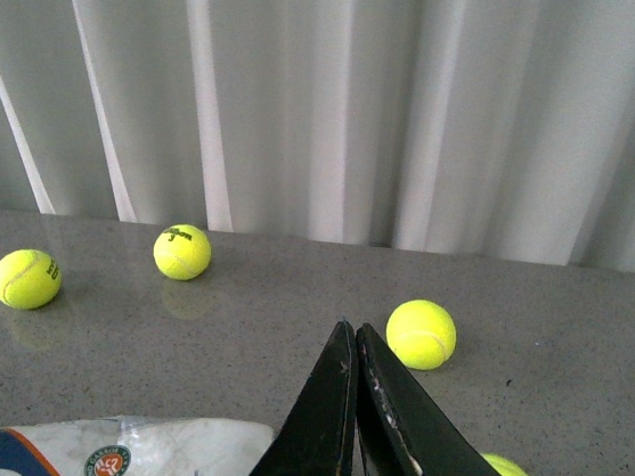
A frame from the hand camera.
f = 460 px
Please report the distance between the lens and the point at (31,113).
=> Approximately 608 mm
How far is the point at (237,272) from where the picture was taken?
=> Approximately 603 mm
which one is more distant the point at (546,367) or the point at (426,293)
=> The point at (426,293)
What is the depth value of the point at (338,27)?
=> Approximately 508 mm
